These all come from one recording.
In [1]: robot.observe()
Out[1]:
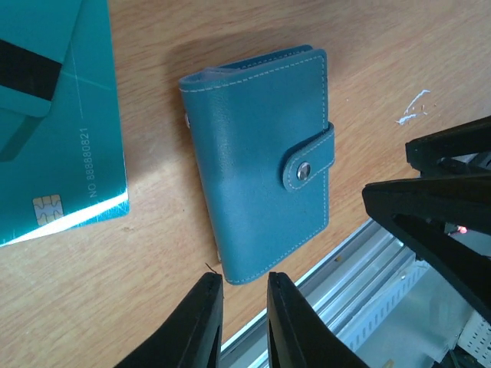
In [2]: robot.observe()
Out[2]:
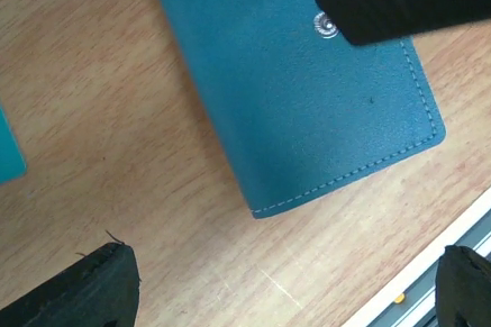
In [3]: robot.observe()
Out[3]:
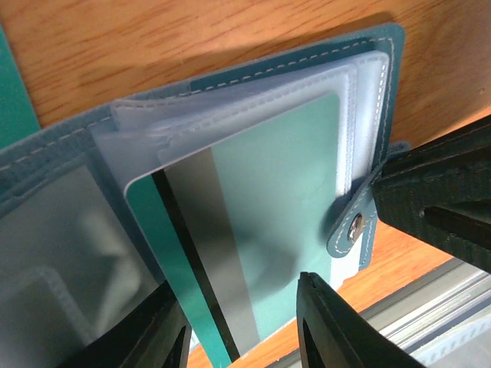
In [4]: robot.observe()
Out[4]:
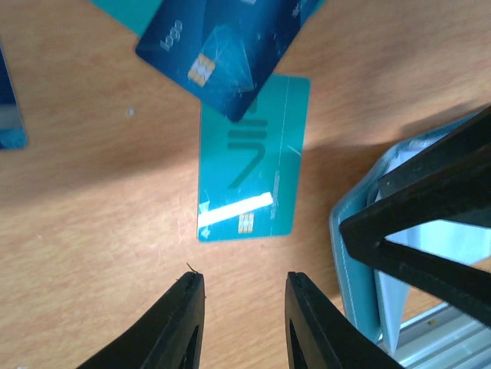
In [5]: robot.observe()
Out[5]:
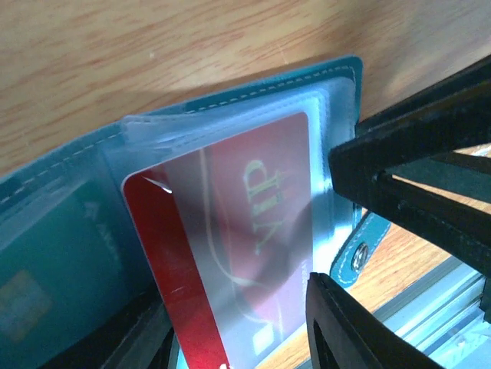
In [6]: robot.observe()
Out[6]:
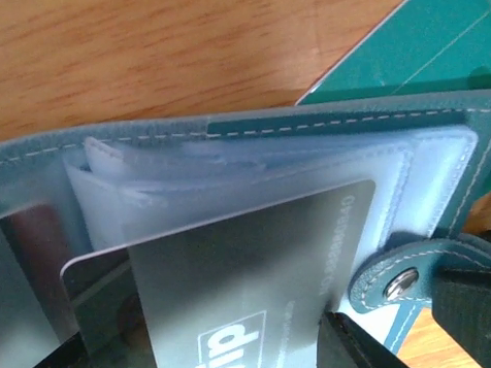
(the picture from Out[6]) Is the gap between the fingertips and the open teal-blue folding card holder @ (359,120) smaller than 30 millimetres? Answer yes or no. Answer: no
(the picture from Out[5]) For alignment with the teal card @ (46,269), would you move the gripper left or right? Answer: left
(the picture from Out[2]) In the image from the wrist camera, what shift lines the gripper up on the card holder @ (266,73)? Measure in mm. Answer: left by 7 millimetres and up by 22 millimetres
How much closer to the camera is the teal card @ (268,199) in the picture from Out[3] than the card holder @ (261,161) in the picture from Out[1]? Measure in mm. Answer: 57 millimetres
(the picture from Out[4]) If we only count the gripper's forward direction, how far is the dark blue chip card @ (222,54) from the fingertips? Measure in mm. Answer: about 70 millimetres
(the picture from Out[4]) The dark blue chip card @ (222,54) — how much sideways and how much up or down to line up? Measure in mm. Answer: left by 11 millimetres and up by 65 millimetres
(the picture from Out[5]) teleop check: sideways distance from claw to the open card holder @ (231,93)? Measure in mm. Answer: left by 4 millimetres
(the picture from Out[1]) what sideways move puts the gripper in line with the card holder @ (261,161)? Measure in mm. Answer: right by 7 millimetres
